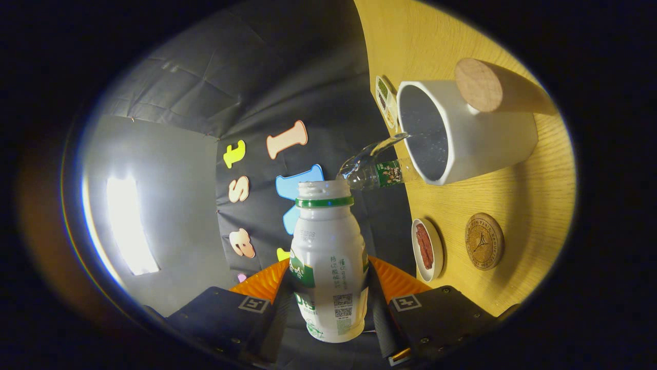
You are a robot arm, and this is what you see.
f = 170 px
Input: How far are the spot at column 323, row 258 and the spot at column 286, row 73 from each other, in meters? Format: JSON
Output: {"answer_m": 1.003}
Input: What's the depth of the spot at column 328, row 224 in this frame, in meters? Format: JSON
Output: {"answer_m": 0.097}
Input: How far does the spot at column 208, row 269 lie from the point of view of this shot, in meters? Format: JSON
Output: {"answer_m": 1.149}
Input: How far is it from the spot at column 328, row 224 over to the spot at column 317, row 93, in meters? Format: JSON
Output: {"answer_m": 0.917}
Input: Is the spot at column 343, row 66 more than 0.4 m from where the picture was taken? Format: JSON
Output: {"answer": true}
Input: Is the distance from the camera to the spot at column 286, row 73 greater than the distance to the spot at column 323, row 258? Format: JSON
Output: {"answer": true}
